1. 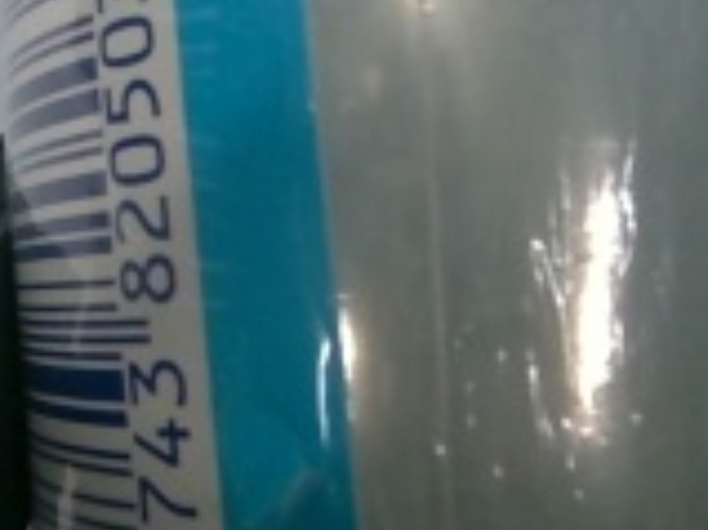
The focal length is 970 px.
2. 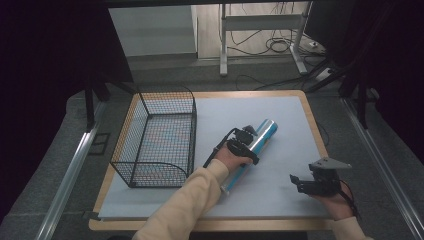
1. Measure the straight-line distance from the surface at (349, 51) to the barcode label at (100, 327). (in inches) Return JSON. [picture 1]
{"value_in": 1.1}
